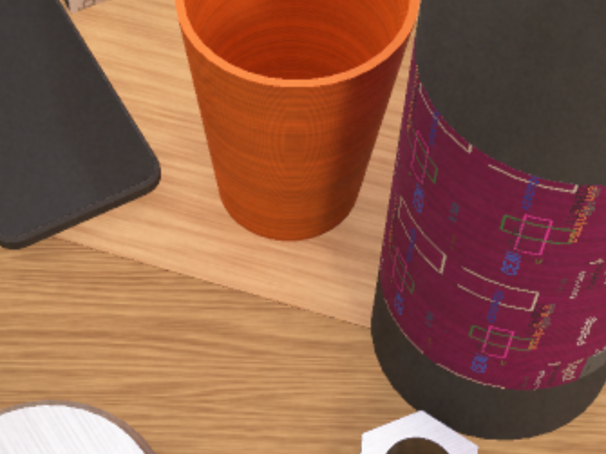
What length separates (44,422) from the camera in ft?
1.42

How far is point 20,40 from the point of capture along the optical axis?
1.835 ft

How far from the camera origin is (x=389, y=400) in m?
0.48

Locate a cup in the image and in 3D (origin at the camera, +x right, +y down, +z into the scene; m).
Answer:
(293,26), at (-0.004, -0.075, 0.502)

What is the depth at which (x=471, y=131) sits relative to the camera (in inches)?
13.65

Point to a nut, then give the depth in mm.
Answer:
[429, 451], 458 mm

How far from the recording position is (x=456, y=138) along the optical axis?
0.35 meters

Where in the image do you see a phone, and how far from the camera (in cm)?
[17, 96], 54.2 cm
